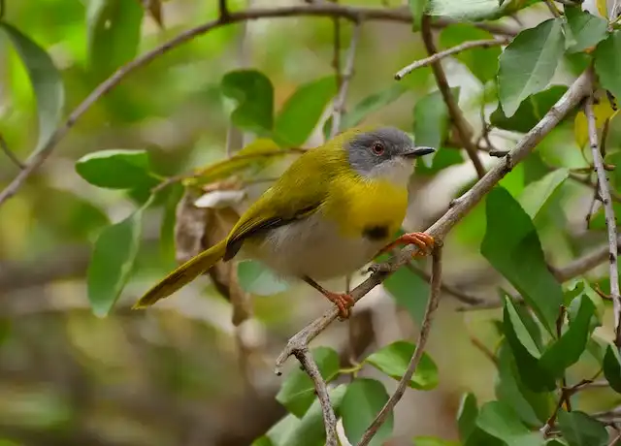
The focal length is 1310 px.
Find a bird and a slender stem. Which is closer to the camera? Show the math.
Bird: at (322, 216), depth ~ 49.4 cm
Slender stem: at (607, 215), depth ~ 40.9 cm
Comparison: 40.9 < 49.4
Closer: slender stem
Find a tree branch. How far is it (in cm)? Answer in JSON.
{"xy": [452, 212], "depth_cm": 42.6}
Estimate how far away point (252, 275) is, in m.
0.53
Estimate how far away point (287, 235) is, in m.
0.50
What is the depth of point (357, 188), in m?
0.50
